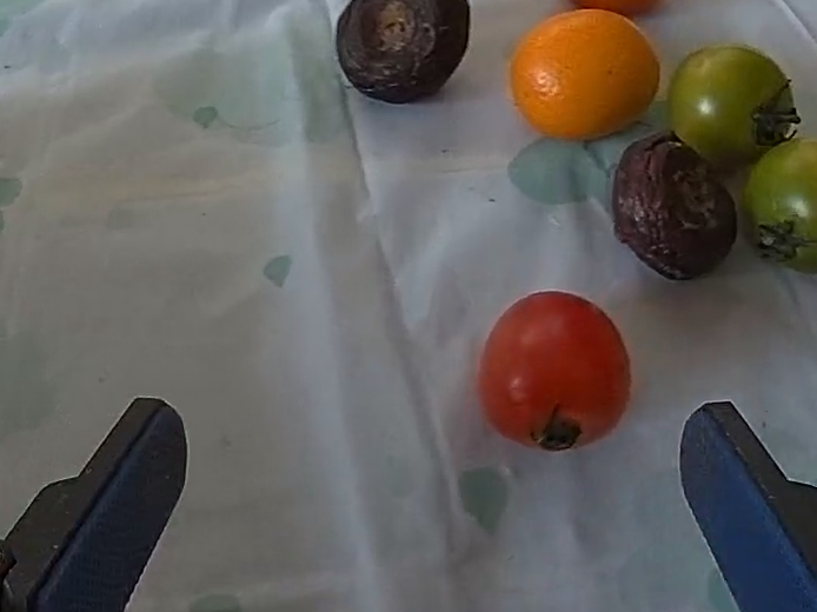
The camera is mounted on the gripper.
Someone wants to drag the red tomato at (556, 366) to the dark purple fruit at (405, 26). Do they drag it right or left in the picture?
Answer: left
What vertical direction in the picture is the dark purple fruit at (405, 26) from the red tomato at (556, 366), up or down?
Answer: up
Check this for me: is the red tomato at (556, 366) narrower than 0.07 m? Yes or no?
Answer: Yes
